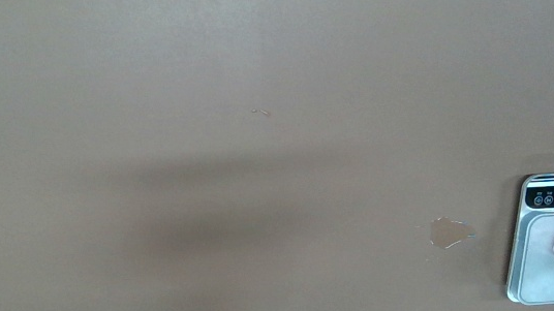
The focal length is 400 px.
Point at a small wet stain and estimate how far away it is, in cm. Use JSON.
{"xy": [449, 232], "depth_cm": 59.5}
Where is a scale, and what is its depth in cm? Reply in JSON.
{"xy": [533, 259], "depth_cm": 57.0}
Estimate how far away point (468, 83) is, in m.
0.534
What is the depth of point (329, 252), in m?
0.600
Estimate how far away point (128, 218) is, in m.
0.577
